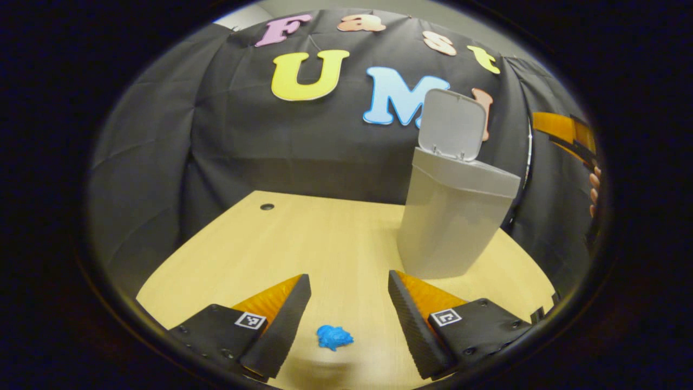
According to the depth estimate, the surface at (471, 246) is 12.0 inches from the camera.
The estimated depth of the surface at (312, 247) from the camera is 18.3 inches.
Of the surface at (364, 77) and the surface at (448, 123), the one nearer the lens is the surface at (448, 123).
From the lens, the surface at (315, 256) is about 17.0 inches away.
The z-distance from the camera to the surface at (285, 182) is 32.3 inches.
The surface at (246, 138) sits 27.9 inches from the camera.
